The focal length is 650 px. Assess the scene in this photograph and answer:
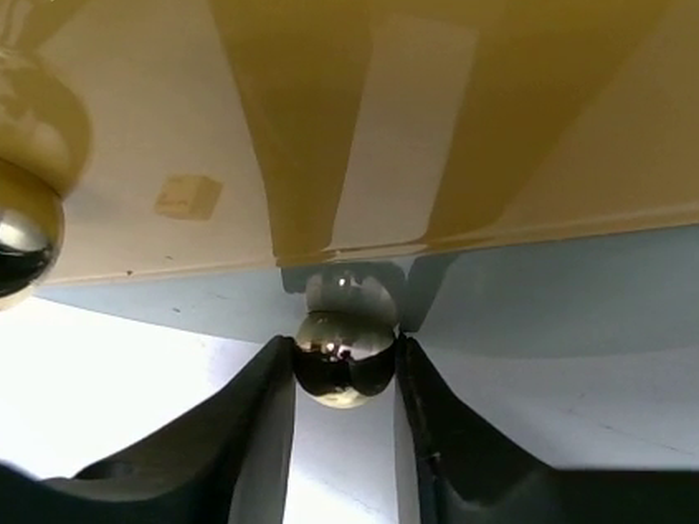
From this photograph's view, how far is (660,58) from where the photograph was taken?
6.4 cm

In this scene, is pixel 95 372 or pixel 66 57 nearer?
pixel 66 57

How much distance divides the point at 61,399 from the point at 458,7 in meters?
0.329

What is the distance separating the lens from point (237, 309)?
156 millimetres

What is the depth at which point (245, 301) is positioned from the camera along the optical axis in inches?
5.73

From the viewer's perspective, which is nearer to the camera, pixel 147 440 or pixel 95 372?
pixel 147 440

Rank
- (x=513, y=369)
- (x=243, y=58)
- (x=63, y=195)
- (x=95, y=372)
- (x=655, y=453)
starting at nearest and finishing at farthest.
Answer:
(x=243, y=58)
(x=63, y=195)
(x=655, y=453)
(x=513, y=369)
(x=95, y=372)

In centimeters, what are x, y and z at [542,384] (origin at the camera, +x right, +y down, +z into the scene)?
(5.1, 3.3, 16.9)

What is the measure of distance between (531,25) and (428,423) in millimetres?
57

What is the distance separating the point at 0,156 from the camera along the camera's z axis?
0.276 ft

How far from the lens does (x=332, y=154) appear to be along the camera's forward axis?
3.40 inches

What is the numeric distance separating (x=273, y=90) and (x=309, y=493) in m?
0.162

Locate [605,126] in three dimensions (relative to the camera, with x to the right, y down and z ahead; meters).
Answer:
(0.029, -0.016, 0.073)

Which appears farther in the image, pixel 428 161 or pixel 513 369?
pixel 513 369

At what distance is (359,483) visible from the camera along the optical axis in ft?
0.645

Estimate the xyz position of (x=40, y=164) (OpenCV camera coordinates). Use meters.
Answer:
(-0.041, -0.013, 0.087)

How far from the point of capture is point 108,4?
2.73 inches

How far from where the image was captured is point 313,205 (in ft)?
0.318

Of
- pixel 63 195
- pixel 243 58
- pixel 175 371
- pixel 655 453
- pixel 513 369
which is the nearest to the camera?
pixel 243 58

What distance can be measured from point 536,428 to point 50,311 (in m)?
0.305

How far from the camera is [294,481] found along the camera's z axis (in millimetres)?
214

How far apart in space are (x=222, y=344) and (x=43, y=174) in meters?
0.181
